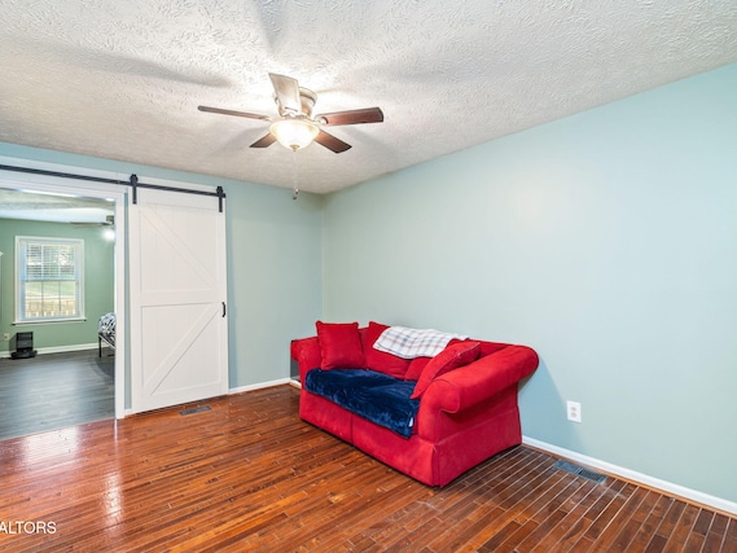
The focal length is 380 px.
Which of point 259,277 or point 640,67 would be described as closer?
point 640,67

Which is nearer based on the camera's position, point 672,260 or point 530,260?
point 672,260

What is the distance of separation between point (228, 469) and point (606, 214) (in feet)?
10.6

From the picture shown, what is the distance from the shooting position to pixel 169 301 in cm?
401

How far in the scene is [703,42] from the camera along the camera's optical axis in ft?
6.65

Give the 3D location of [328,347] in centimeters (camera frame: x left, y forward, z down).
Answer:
(39, 364, 68)

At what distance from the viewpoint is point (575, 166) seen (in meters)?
2.90

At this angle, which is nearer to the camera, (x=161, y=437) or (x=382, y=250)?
(x=161, y=437)

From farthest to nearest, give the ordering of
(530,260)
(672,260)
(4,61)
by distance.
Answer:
1. (530,260)
2. (672,260)
3. (4,61)

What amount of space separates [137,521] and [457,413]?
6.63 feet

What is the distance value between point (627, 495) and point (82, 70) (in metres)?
4.12

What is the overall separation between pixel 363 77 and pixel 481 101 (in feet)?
2.85

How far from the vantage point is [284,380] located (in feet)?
16.2

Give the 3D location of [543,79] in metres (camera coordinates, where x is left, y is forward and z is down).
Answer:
(-1.05, 2.36, -1.19)

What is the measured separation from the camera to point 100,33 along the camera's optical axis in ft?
5.92

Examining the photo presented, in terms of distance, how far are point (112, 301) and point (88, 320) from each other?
555mm

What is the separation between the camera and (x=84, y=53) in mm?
1957

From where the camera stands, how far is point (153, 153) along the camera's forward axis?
3521 millimetres

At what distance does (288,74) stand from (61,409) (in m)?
4.15

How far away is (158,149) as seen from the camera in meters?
3.42

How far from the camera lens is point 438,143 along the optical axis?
3.38m

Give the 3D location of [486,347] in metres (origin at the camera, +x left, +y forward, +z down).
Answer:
(-0.97, 3.20, 0.59)

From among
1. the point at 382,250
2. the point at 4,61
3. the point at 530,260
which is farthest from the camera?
the point at 382,250
